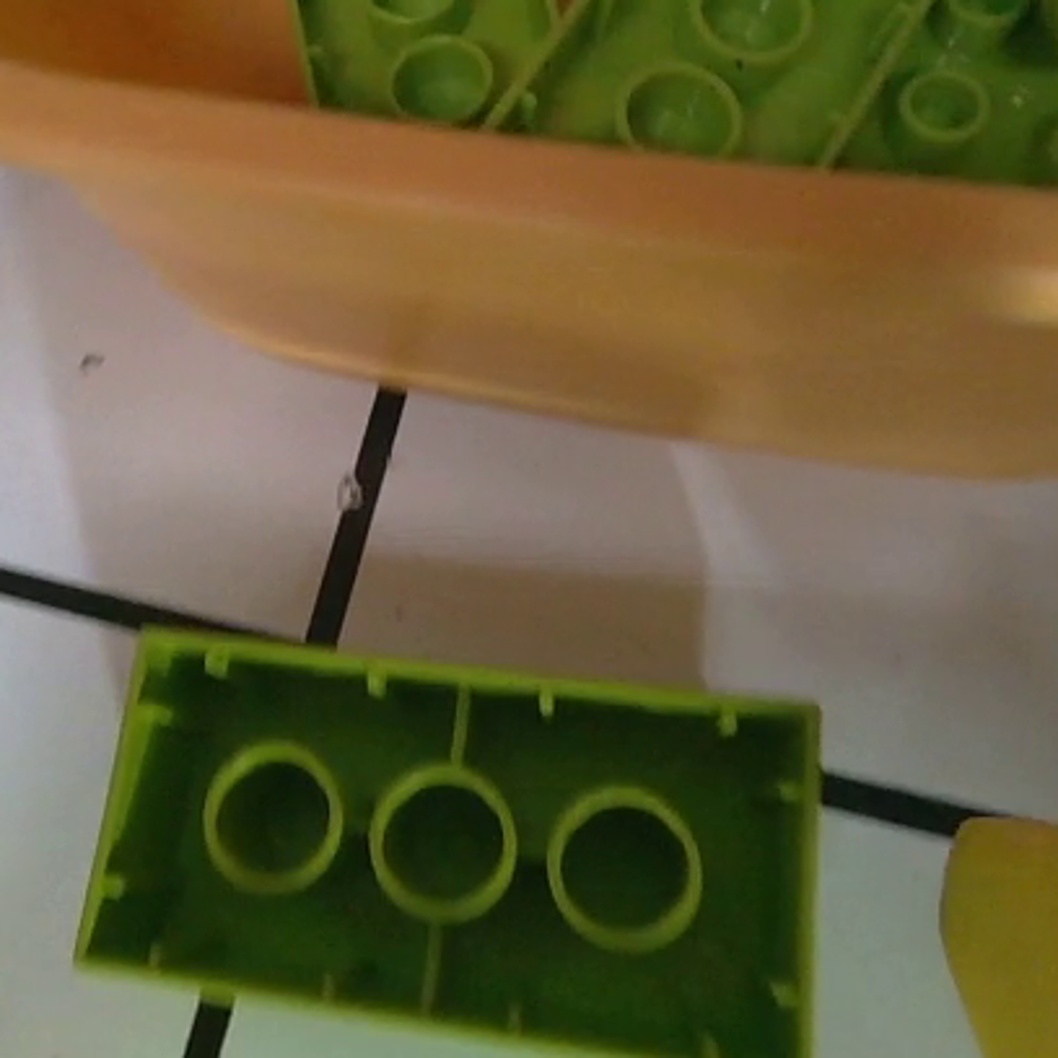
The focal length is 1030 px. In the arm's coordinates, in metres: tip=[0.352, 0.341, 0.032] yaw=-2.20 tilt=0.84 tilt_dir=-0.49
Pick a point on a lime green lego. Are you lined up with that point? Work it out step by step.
Lime green lego: at (551, 862)
Going straight down, the gripper lands at: (431, 886)
Gap right in the picture ~ 0.011 m
Gap up in the picture ~ 0.002 m
Picture right, in the arm's axes = (cos(yaw), sin(yaw)) = (cos(-2.20), sin(-2.20)) = (-0.589, -0.808)
Picture up, in the arm's axes = (-sin(yaw), cos(yaw)) = (0.808, -0.589)
Move = gap right * picture right + gap up * picture up = 0.011 * (-0.589, -0.808) + 0.002 * (0.808, -0.589) = (-0.005, -0.010) m
Goal = tip + move = (0.352, 0.341) + (-0.005, -0.010) = (0.347, 0.331) m
Length of the move = sqrt((-0.005)**2 + (-0.010)**2) = 0.011 m
Lined up (within 0.02 m)? 0.011 < 0.02, so yes
